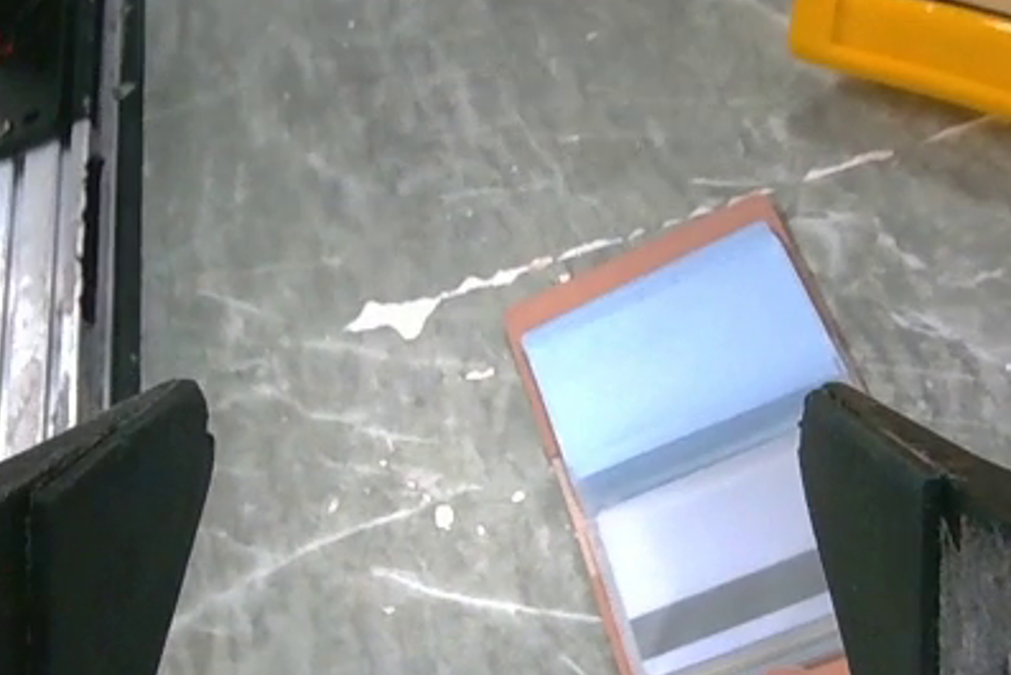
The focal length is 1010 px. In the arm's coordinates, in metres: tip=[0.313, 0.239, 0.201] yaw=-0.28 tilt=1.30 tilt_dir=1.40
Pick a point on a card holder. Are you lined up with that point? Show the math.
Card holder: at (650, 452)
Where the gripper would land if it went straight down: (737, 554)
Error right in the picture ≈ -0.026 m
Error up in the picture ≈ 0.033 m
Picture right, in the arm's axes = (cos(yaw), sin(yaw)) = (cos(-0.28), sin(-0.28)) = (0.961, -0.276)
Picture up, in the arm's axes = (-sin(yaw), cos(yaw)) = (0.276, 0.961)
Move = error right × picture right + error up × picture up = -0.026 × (0.961, -0.276) + 0.033 × (0.276, 0.961) = (-0.016, 0.039) m
Target = tip + move = (0.313, 0.239) + (-0.016, 0.039) = (0.297, 0.278) m
Length of the move = √((-0.016)² + 0.039²) = 0.042 m
Lined up (within 0.02 m)? 0.042 ≥ 0.02, so no
